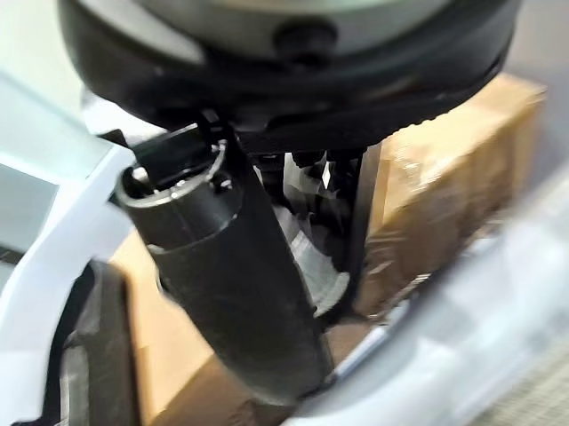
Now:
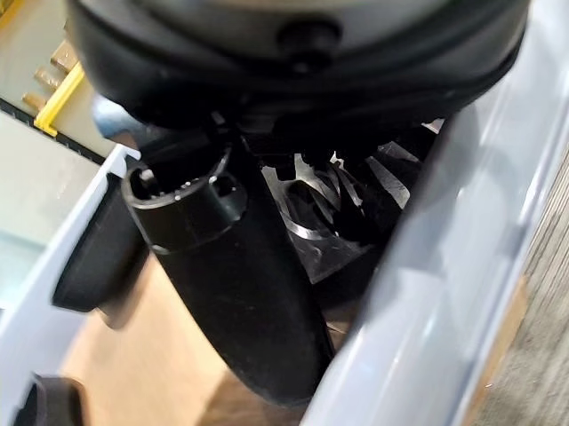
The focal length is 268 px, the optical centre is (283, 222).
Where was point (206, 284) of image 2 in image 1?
on the gripper
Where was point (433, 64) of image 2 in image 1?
on the gripper
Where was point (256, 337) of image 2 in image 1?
on the gripper
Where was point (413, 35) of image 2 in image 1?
on the gripper
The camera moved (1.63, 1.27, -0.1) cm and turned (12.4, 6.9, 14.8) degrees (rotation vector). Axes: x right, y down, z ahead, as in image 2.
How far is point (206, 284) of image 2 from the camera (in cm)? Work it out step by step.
In image 1: it moves with the camera, so can't triangulate
Depth by eye ≈ 6.3 cm
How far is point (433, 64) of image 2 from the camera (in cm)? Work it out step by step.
In image 1: it moves with the camera, so can't triangulate
Depth by eye ≈ 4.7 cm
